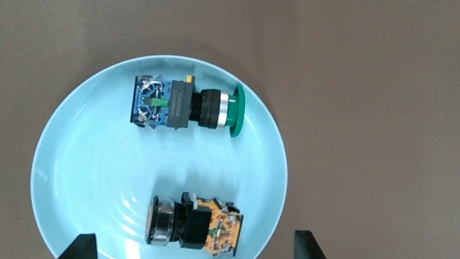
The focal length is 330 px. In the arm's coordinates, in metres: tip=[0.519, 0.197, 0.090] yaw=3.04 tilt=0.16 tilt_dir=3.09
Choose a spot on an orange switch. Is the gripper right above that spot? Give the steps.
Orange switch: at (195, 224)
Going straight down, the gripper lands at: (184, 182)
Gap right in the image ≈ 0.005 m
Gap up in the image ≈ -0.023 m
Image right, in the arm's axes = (cos(yaw), sin(yaw)) = (cos(3.04), sin(3.04)) = (-0.995, 0.101)
Image up, in the arm's axes = (-sin(yaw), cos(yaw)) = (-0.101, -0.995)
Move = gap right * image right + gap up * image up = 0.005 * (-0.995, 0.101) + (-0.023) * (-0.101, -0.995) = (-0.003, 0.023) m
Goal = tip + move = (0.519, 0.197) + (-0.003, 0.023) = (0.516, 0.220) m
Distance to move = sqrt((-0.003)^2 + 0.023^2) = 0.023 m
Lined up (within 0.02 m)? 0.023 >= 0.02, so no
